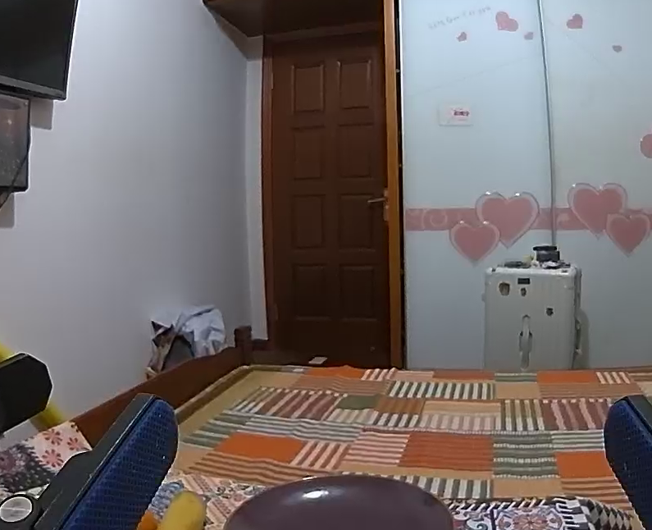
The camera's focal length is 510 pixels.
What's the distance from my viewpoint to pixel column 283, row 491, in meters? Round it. The depth is 0.47 m.
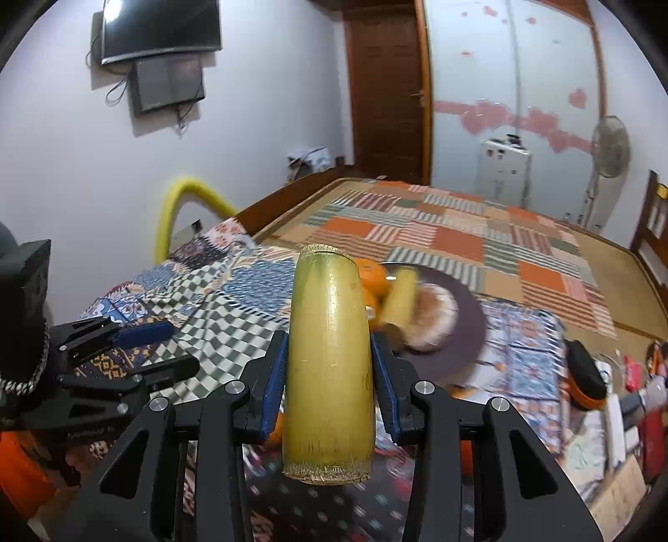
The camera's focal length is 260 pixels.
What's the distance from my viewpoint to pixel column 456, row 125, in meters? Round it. The depth is 1.57 m.
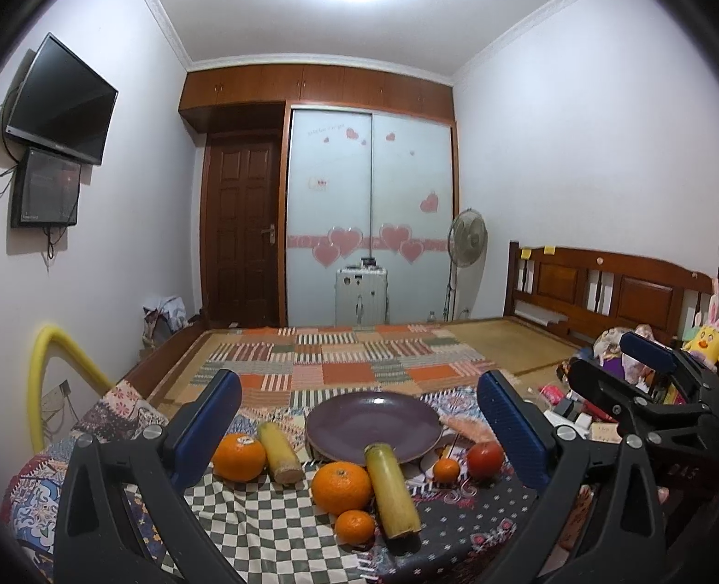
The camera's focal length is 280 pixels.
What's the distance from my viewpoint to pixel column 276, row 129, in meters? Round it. The depth is 2.54 m.
